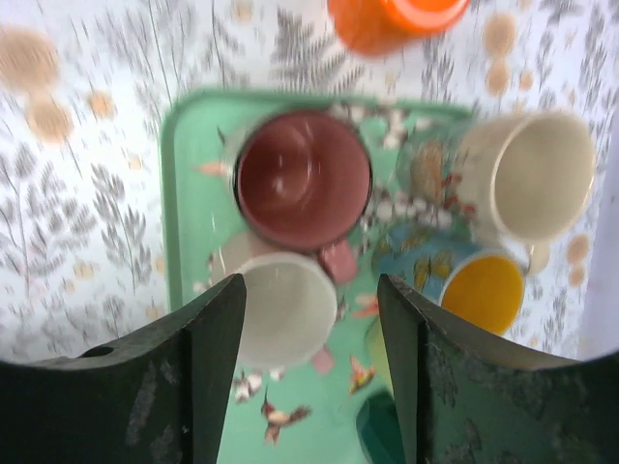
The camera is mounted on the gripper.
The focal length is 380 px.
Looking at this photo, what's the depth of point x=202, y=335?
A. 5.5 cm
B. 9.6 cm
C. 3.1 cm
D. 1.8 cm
B.
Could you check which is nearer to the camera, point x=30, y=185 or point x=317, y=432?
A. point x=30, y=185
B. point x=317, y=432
A.
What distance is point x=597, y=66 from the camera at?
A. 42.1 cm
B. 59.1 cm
A.
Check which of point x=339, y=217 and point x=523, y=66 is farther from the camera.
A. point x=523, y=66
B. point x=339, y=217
A.
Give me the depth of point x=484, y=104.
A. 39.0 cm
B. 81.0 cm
A.
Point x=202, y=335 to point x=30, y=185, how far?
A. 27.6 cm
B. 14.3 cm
A.
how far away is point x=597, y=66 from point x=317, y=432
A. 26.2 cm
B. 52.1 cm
B.
